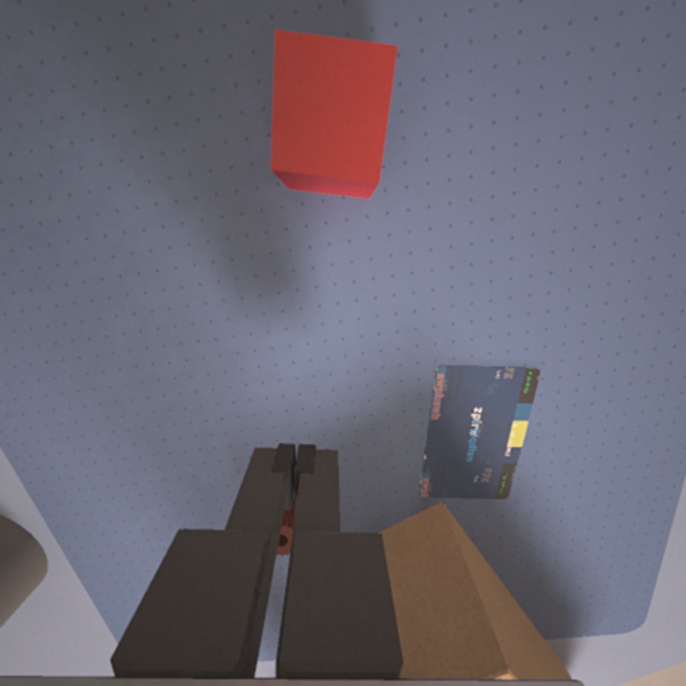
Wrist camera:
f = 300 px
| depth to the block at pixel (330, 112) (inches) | 4 |
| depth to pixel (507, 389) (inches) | 6 |
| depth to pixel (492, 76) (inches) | 5 |
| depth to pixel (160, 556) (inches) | 8 |
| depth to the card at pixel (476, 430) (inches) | 7 |
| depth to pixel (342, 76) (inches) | 4 |
